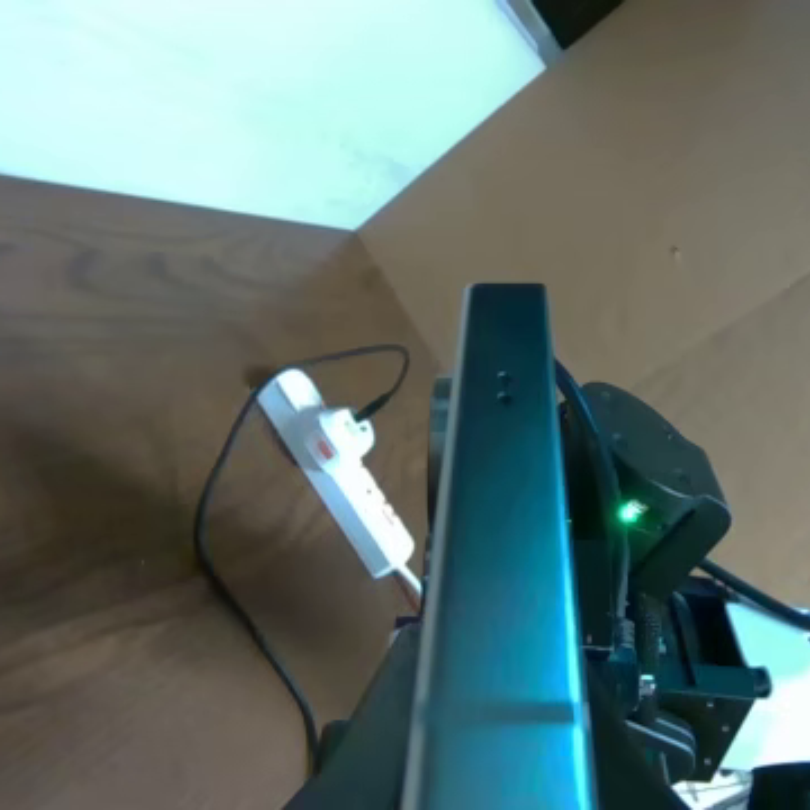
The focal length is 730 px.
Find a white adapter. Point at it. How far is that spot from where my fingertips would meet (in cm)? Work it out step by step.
Where the fingertips would meet: pixel (500, 665), depth ≈ 9.5 cm
White adapter: pixel (329, 439), depth ≈ 63.7 cm
Ahead = object depth - fingertip depth = 63.7 - 9.5 = 54.2 cm
Right of the fingertips ≈ -15.4 cm
Down from the fingertips ≈ -0.5 cm
Distance = sqrt(ahead^2 + right^2 + down^2) = sqrt(54.2^2 + (-15.4)^2 + (-0.5)^2) = 56.3 cm
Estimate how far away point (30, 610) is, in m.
0.38
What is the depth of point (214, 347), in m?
0.65
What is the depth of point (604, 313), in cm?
101.6
